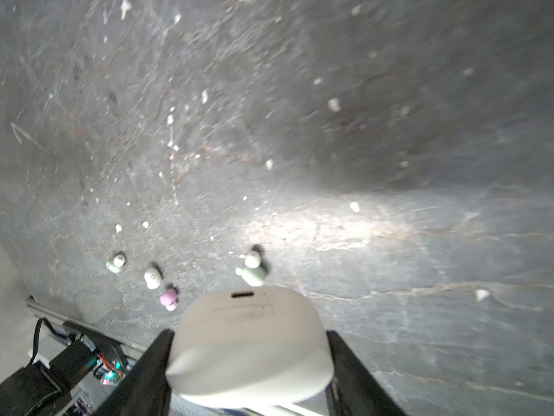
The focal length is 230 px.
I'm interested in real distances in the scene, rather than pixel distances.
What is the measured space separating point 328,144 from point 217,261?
13.7cm

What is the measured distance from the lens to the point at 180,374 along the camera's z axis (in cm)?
7.2

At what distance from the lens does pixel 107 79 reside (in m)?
0.177

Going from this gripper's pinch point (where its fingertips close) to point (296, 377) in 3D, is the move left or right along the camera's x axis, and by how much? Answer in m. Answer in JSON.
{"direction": "right", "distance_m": 0.018}

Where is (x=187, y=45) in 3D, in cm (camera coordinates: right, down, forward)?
(-5.9, -9.9, 14.5)

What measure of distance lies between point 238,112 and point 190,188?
0.074 meters

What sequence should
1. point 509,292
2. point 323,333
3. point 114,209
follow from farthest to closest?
point 114,209 > point 509,292 > point 323,333

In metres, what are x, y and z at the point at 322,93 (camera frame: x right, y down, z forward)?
(0.024, -0.058, 0.131)

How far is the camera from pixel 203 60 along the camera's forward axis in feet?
0.477

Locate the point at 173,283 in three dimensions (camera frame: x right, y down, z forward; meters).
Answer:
(-0.117, 0.079, 0.249)

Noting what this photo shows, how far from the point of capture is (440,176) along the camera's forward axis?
128mm

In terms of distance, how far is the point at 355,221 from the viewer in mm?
152

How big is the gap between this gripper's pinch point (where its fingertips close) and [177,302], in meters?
0.203

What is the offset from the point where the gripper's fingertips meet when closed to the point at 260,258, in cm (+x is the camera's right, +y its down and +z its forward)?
(-0.2, -1.2, 9.7)

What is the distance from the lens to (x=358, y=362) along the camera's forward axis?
77 mm

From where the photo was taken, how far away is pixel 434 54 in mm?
112

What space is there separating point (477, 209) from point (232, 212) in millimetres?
145

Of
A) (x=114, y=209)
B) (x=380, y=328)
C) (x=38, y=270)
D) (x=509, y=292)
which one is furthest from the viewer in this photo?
(x=38, y=270)

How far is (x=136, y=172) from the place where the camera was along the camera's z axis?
20.6cm

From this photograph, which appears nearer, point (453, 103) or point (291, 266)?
point (453, 103)

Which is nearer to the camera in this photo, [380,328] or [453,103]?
[453,103]

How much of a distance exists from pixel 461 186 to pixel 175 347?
145 millimetres

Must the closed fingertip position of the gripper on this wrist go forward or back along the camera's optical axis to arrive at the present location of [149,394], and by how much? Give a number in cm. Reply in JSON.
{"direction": "back", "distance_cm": 2.5}

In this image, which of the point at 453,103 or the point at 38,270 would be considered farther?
the point at 38,270

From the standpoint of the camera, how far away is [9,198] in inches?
13.49

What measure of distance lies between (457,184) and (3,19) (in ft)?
1.286
